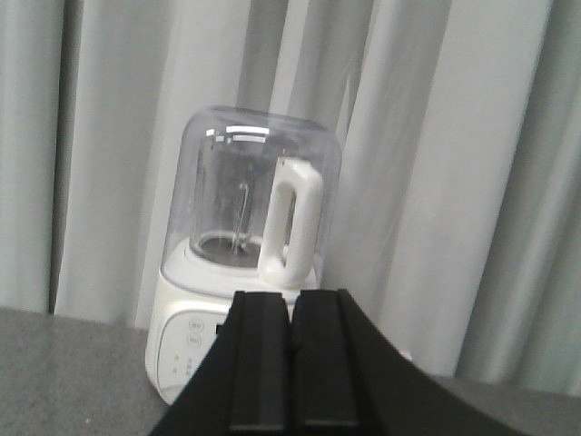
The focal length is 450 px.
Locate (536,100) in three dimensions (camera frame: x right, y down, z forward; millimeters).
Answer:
(356, -148, 657)

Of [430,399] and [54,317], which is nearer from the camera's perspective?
[430,399]

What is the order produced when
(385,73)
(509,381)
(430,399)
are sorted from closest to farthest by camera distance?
(430,399) < (385,73) < (509,381)

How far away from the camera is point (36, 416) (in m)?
0.503

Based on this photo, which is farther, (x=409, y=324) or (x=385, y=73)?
(x=409, y=324)

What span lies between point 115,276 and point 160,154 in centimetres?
20.0

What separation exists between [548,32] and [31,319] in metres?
0.860

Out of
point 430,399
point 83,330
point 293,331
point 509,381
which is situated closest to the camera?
point 430,399

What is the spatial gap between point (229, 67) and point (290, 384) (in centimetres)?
58.0

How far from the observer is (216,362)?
84 mm

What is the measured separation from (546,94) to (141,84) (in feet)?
1.895

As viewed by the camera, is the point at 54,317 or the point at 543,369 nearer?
the point at 54,317

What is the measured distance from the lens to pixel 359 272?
688 millimetres

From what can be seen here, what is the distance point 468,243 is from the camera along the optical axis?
0.675 meters

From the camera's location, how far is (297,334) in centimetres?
9.2

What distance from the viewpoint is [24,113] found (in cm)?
61.6

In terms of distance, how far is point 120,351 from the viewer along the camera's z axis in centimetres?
64.1

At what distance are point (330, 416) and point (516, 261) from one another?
71.2cm

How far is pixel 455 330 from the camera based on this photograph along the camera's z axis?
27.61 inches

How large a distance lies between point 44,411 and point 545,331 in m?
0.730

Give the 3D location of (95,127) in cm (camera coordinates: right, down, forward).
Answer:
(-26.8, -10.4, 62.6)

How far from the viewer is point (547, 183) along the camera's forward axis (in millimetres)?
665

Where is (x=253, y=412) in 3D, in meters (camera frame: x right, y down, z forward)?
(-0.006, 0.033, 0.071)
